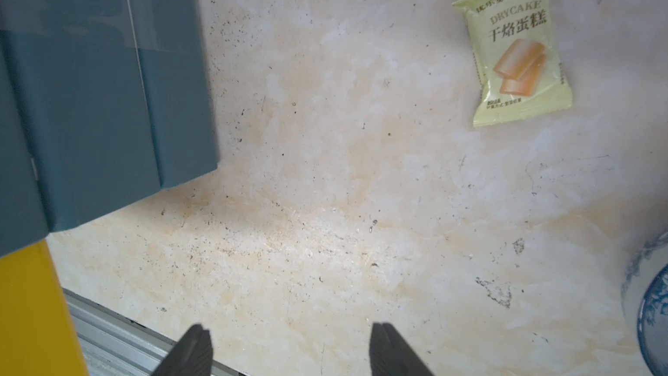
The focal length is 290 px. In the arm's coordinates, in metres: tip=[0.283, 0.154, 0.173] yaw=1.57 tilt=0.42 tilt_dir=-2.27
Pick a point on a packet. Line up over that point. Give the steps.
Packet: pixel (525, 89)
Going straight down, the gripper lands at: (362, 186)
Error right in the picture ≈ 0.098 m
Error up in the picture ≈ 0.073 m
Picture right, in the arm's axes = (cos(yaw), sin(yaw)) = (cos(1.57), sin(1.57)) = (0.001, 1.000)
Picture up, in the arm's axes = (-sin(yaw), cos(yaw)) = (-1.000, 0.001)
Move = error right × picture right + error up × picture up = 0.098 × (0.001, 1.000) + 0.073 × (-1.000, 0.001) = (-0.073, 0.098) m
Target = tip + move = (0.283, 0.154) + (-0.073, 0.098) = (0.210, 0.252) m
Distance to move = √((-0.073)² + 0.098²) = 0.122 m
Lined up before the move (within 0.02 m)? 0.122 ≥ 0.02, so no
